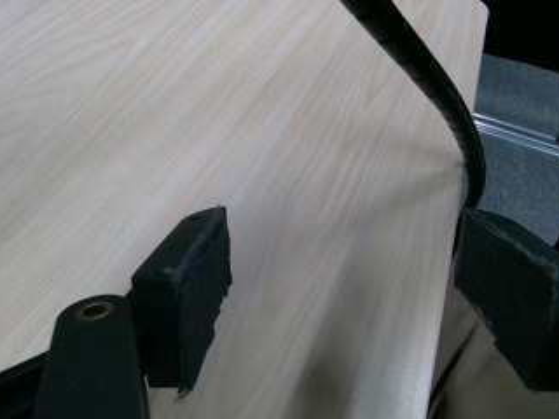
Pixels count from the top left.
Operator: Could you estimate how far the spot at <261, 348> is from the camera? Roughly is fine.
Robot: 15 cm from the camera.
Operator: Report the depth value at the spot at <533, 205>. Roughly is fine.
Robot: The spot at <533, 205> sits about 101 cm away.
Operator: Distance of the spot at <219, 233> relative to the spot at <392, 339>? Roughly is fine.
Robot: Approximately 10 cm.
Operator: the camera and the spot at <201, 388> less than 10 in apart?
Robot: yes
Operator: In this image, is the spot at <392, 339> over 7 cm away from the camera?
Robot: yes
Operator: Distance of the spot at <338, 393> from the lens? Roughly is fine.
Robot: Roughly 14 cm from the viewpoint.
